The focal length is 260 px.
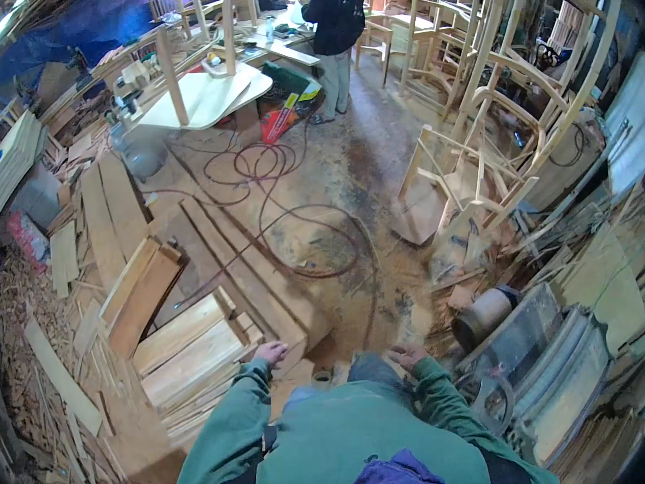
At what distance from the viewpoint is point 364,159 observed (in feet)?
5.985

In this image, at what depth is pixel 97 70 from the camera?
165.9 centimetres

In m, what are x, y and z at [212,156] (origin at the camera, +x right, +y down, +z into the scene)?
(-0.882, -0.691, 1.867)

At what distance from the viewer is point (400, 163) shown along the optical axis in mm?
1762

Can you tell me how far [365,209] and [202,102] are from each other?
3.805ft

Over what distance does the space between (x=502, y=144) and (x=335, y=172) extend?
1.824m

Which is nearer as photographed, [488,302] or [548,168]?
[488,302]

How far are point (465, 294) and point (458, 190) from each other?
596mm

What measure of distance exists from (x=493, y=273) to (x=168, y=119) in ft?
6.761

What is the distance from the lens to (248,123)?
167.7 centimetres

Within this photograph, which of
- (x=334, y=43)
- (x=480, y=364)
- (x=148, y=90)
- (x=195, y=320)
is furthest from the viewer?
(x=334, y=43)

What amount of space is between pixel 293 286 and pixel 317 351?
37.5 cm

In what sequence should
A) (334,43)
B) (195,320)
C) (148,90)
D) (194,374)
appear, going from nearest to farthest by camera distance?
(194,374) < (195,320) < (148,90) < (334,43)

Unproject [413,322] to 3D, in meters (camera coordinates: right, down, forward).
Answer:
(0.525, 0.464, 1.362)

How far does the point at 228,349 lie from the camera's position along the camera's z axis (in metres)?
0.964

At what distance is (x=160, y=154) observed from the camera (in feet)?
5.471

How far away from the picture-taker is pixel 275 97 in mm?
1525

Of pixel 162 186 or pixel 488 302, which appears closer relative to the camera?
pixel 488 302

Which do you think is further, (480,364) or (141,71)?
(141,71)

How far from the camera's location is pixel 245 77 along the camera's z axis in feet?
3.620

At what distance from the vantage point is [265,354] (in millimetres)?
604

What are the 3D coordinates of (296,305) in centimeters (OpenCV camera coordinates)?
(-12.7, 32.3, 128.0)

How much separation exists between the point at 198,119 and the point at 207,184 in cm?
72.1
